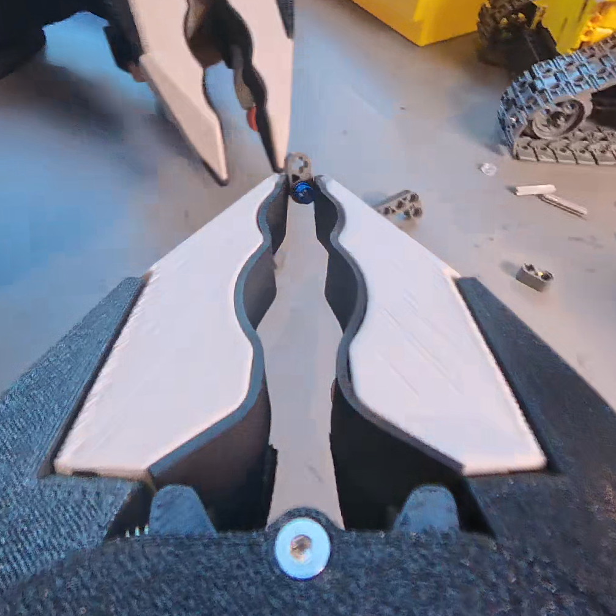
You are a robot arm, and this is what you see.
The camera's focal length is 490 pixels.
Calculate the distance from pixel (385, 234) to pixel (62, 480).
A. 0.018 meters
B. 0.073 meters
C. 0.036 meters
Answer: B.
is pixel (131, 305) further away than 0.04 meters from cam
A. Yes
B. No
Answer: A.
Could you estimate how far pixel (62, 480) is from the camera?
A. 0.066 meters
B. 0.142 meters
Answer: A.
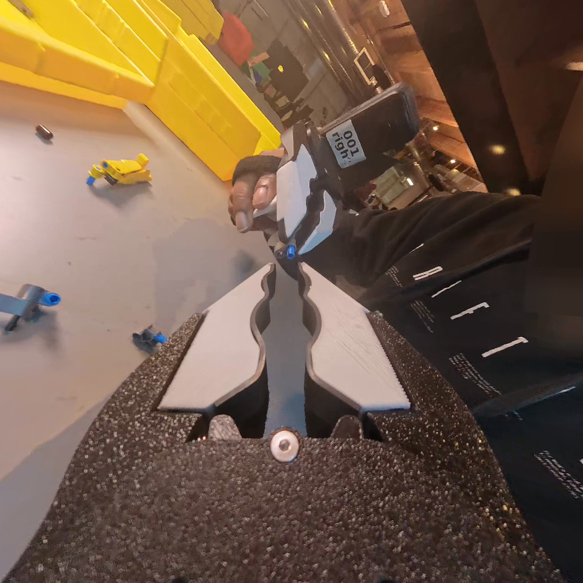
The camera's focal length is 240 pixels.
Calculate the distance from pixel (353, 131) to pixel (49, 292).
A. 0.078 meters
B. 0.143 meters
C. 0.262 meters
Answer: C.
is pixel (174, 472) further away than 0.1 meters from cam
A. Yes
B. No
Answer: B.
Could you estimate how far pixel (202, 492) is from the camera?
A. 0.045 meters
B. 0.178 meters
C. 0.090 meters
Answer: A.
